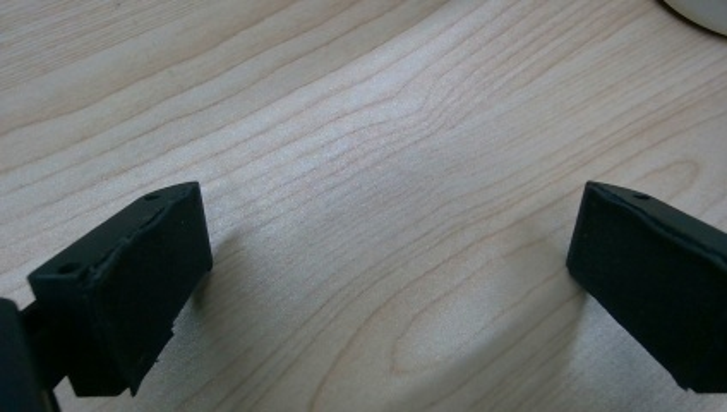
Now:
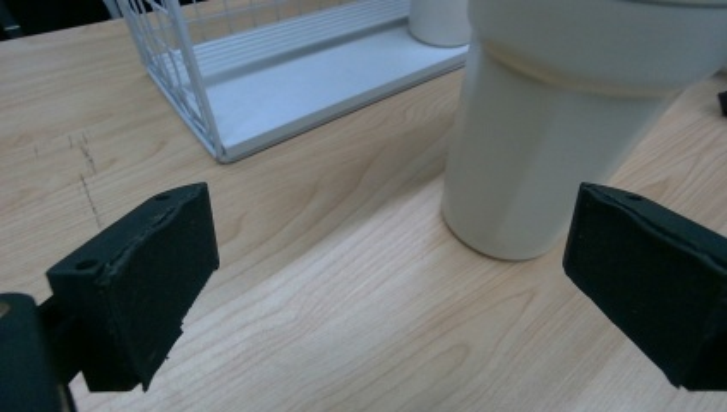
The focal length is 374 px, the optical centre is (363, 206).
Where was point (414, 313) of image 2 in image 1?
[604, 112]
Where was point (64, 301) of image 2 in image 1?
on the gripper
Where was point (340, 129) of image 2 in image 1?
out of view
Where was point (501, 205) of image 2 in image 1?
out of view
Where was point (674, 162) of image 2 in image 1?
out of view
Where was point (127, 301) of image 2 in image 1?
on the gripper
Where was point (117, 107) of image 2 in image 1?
out of view
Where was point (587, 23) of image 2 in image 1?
out of view
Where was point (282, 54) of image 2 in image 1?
out of view
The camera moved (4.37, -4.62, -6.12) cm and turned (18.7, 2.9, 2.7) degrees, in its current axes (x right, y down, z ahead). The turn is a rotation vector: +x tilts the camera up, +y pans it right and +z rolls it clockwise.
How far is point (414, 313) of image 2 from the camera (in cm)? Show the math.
Match in image 1: (604, 112)
Lens distortion: small
With the camera's turn undone = (604, 112) rotated by (-18.7, -2.9, -2.7) degrees = (570, 227)
Shift in x = 570 - 414 = 156 px
Pixels from centre = 570 - 363 = 207 px
Depth = (focal length * move right - pixels from centre * move ahead) / shift = (374 * 4.37 - 207 * (-6.12)) / 156 = (1634.38 - (-1266.84)) / 156 = 2901.22 / 156 = 18.6 cm
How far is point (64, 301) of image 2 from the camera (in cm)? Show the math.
Match in image 1: it moves with the camera, so can't triangulate
Estimated depth ≈ 5.5 cm
